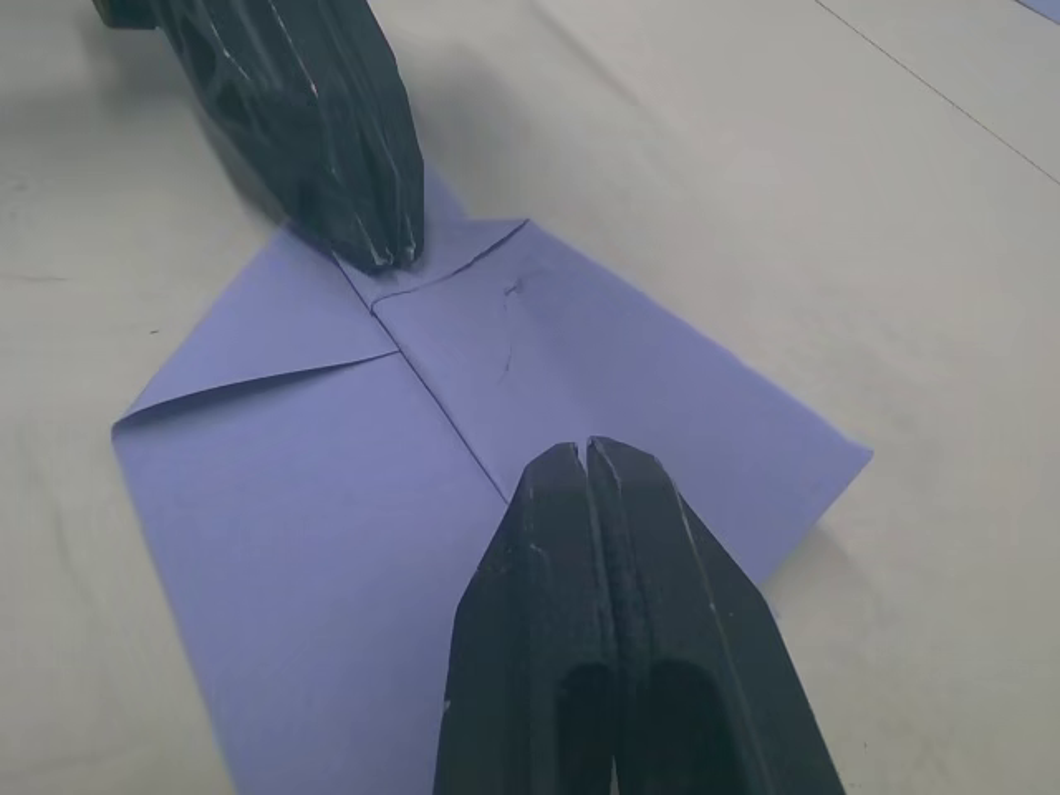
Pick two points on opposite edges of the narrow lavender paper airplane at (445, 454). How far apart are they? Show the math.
Actual span ≈ 9.6 cm
Opposite edges: (180, 625), (665, 313)
Span in pixels = √((665 - 180)² + (625 - 313)²) = 577 px
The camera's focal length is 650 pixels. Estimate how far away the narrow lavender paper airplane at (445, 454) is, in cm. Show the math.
Depth = focal length · actual span / span in pixels = 650 · 9.6 / 577 = 10.8 cm
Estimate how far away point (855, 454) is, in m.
0.106
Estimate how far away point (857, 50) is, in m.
0.236
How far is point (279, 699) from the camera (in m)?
0.083
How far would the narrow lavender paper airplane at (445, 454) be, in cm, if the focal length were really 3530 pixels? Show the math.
Depth = focal length · actual span / span in pixels = 3530 · 9.6 / 577 = 58.7 cm
